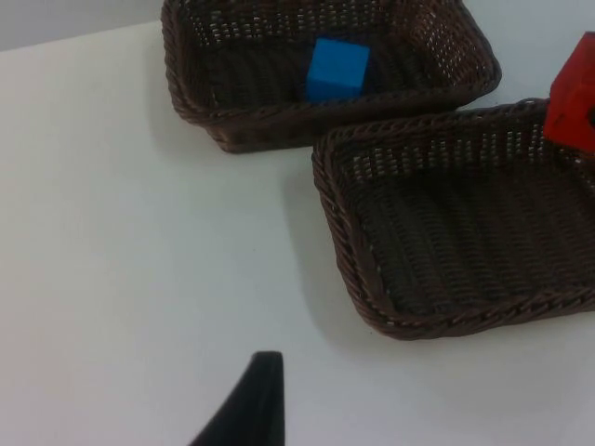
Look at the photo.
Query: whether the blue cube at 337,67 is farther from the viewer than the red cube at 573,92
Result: yep
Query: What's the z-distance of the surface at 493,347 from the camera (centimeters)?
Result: 43.0 cm
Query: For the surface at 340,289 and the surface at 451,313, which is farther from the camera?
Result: the surface at 340,289
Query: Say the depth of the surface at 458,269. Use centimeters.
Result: 45.2 cm
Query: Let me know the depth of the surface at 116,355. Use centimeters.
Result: 41.6 cm
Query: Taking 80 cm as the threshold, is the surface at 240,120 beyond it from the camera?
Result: nope
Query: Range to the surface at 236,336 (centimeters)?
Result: 42.7 cm
